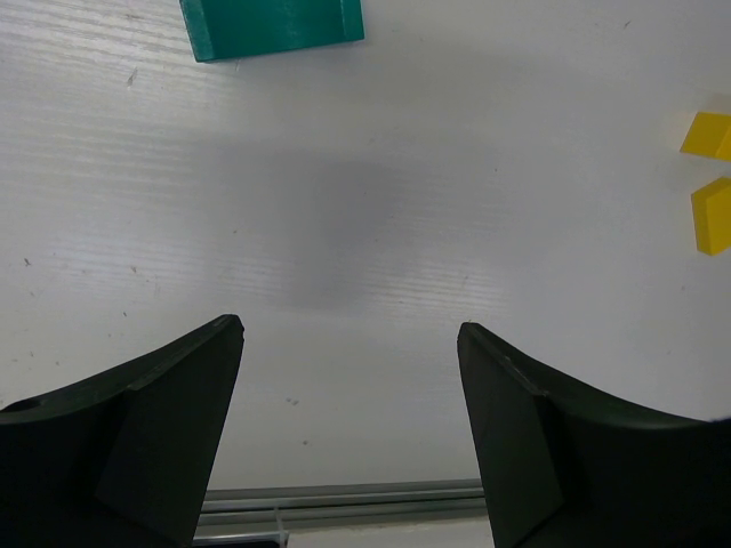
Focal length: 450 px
Query: Is it false that the yellow block at x=712, y=200 is closer to the camera than the green block at x=226, y=29?
Result: yes
Query: If the gripper ignored the item closer to the image's top edge, which of the green block at x=226, y=29 or the yellow block at x=712, y=200 would it pick?
Result: the yellow block
Query: Suppose the photo is turned upside down. Does the green block at x=226, y=29 end up nearer the top than the yellow block at x=712, y=200?
Result: no
Query: If I crop a thin strip at a time from the right side, which of the yellow block at x=712, y=200 or the green block at x=226, y=29 stays in the picture longer?
Result: the green block
Query: Would a gripper entering from the right border of the photo reach the green block at x=226, y=29 sooner than one entering from the left border?
Result: no
Query: If a function returns true when its first argument is nearer the camera, does `check(the green block at x=226, y=29, the yellow block at x=712, y=200)` return true?
Result: yes
